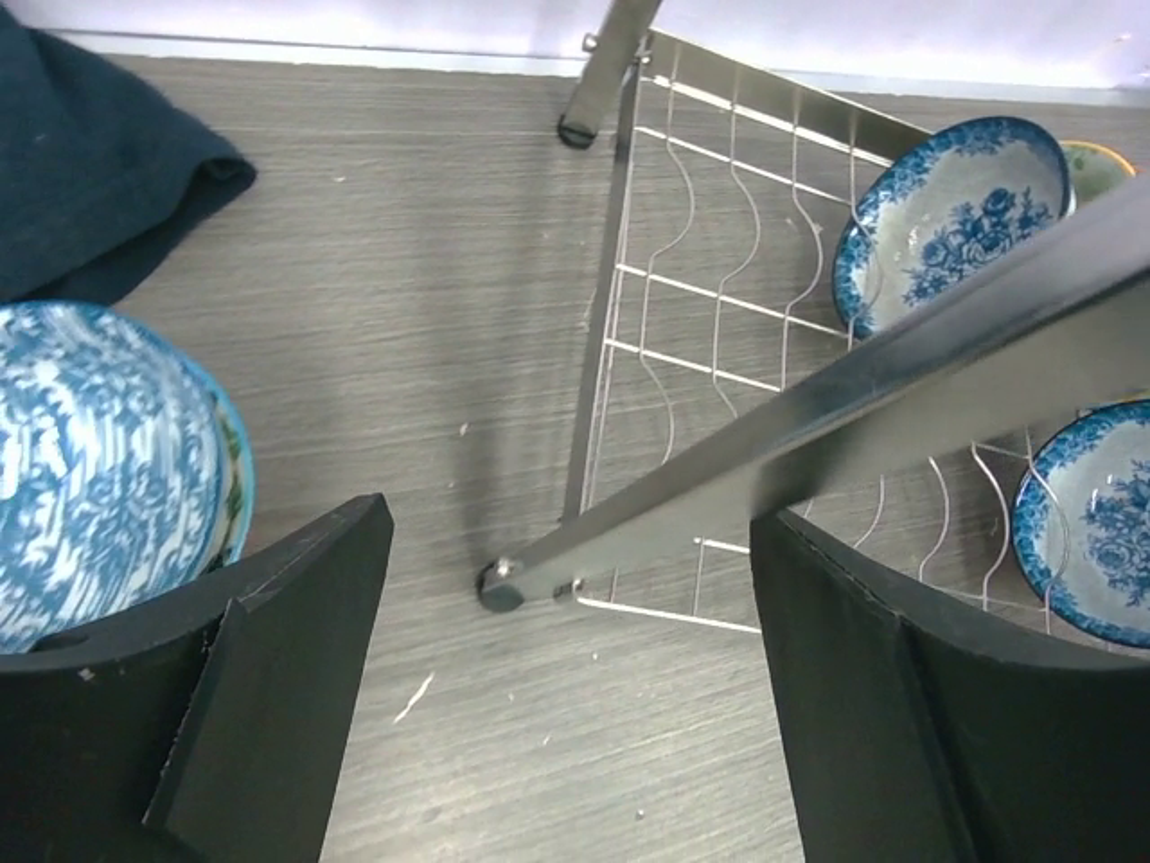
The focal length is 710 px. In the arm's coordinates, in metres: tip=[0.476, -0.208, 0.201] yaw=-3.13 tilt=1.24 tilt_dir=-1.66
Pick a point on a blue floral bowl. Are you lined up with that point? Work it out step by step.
Blue floral bowl: pixel (983, 184)
Going straight down, the gripper lands at: (454, 603)
Error right in the image ≈ 0.228 m
Error up in the image ≈ 0.195 m
Image right, in the arm's axes = (cos(yaw), sin(yaw)) = (cos(-3.13), sin(-3.13)) = (-1.000, -0.012)
Image up, in the arm's axes = (-sin(yaw), cos(yaw)) = (0.012, -1.000)
Move = error right · image right + error up · image up = 0.228 · (-1.000, -0.012) + 0.195 · (0.012, -1.000) = (-0.226, -0.198) m
Target = tip + move = (0.476, -0.208) + (-0.226, -0.198) = (0.250, -0.406) m
Distance to move = √((-0.226)² + (-0.198)²) = 0.300 m
Lined up (within 0.02 m)? 0.300 ≥ 0.02, so no
